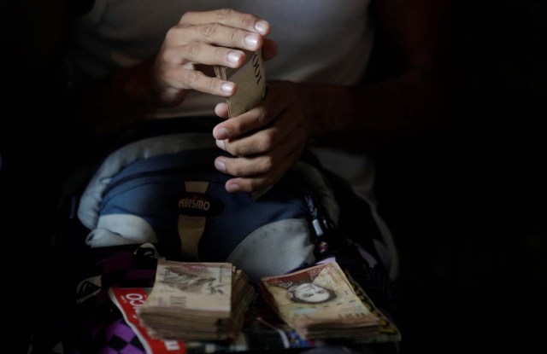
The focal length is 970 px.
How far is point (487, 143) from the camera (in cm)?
155.5
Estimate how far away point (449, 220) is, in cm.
154.3
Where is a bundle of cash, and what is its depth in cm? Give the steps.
Position in the image: (320, 304)
Endpoints: (260, 281), (379, 326)
Size in pixels = sqrt((379 - 260)^2 + (326 - 281)^2) = 127 px
Actual size: about 14.5 cm
Distance from the camera = focal length * actual size / size in pixels = 970 * 14.5 / 127 = 110.7 cm
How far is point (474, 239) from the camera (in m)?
1.518
